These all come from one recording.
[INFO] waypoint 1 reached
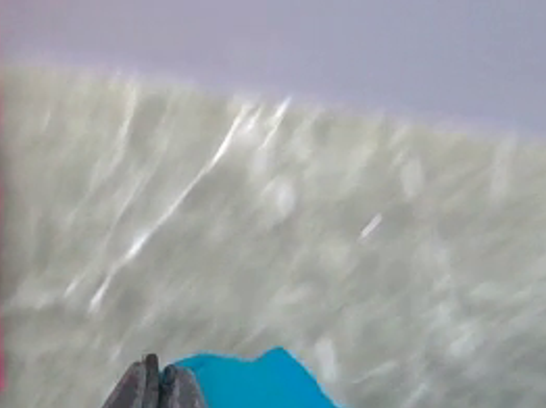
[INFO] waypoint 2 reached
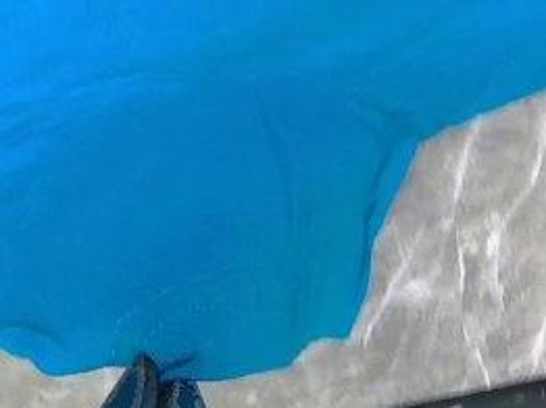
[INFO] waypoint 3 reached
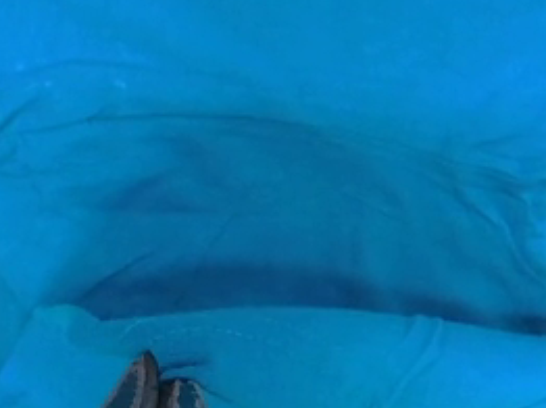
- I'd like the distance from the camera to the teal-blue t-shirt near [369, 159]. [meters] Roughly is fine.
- 0.29 meters.
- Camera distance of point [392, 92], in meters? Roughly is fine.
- 0.29 meters.
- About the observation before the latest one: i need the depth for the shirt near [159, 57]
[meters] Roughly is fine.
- 0.28 meters.
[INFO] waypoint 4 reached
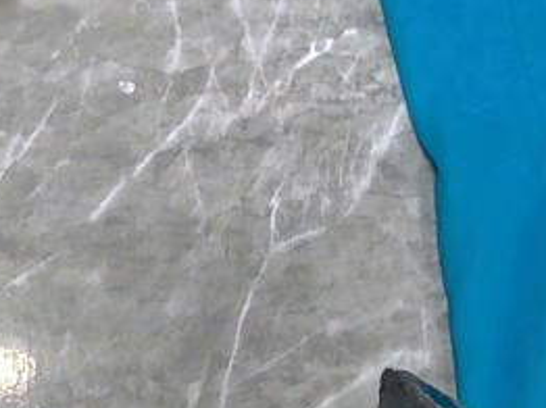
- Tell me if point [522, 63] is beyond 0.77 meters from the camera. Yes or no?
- No.
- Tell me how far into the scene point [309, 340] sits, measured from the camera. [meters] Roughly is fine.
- 0.37 meters.
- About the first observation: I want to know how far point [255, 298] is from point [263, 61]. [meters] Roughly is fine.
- 0.15 meters.
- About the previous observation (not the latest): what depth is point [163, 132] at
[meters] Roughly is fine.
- 0.27 meters.
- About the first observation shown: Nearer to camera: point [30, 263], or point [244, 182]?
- Point [30, 263].
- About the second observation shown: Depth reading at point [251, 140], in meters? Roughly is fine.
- 0.29 meters.
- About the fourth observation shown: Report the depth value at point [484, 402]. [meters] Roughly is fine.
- 0.38 meters.
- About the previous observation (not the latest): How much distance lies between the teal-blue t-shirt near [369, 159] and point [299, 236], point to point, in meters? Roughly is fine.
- 0.04 meters.
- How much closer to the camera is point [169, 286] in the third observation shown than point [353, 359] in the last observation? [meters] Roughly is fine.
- 0.09 meters.
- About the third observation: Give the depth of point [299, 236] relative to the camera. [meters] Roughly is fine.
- 0.29 meters.
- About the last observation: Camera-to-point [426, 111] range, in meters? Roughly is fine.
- 0.42 meters.
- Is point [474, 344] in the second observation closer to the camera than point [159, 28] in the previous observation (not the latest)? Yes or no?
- No.
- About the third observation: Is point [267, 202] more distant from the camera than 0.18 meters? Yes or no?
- Yes.
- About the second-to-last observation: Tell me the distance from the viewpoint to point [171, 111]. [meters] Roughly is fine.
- 0.27 meters.
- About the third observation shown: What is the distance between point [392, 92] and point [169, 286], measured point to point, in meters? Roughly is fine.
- 0.10 meters.
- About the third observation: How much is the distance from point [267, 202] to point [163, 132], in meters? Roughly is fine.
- 0.04 meters.
